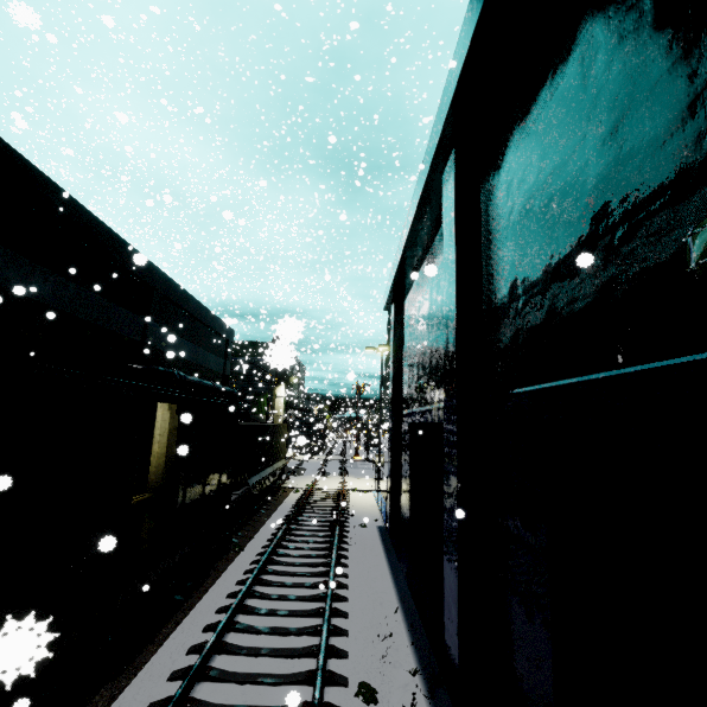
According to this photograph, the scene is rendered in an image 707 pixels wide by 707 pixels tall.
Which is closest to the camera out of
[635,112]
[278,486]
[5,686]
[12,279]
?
[635,112]

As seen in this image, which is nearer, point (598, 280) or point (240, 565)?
point (598, 280)

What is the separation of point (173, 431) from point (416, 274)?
1122 cm

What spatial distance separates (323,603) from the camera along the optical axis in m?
9.32

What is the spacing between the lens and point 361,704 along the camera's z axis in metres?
6.05

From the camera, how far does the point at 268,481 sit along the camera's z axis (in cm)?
2119

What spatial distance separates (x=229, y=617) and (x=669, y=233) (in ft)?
32.1

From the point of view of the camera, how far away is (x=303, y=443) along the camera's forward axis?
6.40 metres

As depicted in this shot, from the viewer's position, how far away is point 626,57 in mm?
3474

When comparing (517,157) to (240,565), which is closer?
(517,157)

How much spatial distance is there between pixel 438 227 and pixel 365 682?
10316 millimetres

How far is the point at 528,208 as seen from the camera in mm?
5332

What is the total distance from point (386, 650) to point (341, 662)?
0.86 meters

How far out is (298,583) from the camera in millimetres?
10303

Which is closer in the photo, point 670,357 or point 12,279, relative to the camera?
point 670,357

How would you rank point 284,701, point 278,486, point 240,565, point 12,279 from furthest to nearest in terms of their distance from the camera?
point 278,486 > point 240,565 > point 12,279 > point 284,701

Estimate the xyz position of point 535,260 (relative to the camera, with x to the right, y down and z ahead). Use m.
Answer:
(2.43, -1.24, 5.06)

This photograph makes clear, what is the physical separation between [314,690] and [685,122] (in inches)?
322

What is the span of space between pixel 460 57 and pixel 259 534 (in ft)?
52.2

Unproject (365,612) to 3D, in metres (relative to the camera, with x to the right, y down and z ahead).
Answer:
(0.30, 6.21, 9.10)

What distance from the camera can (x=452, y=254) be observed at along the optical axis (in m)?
7.41

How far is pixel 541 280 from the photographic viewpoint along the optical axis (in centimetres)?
488

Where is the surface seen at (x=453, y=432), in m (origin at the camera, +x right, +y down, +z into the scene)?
(1.80, 1.41, 6.81)
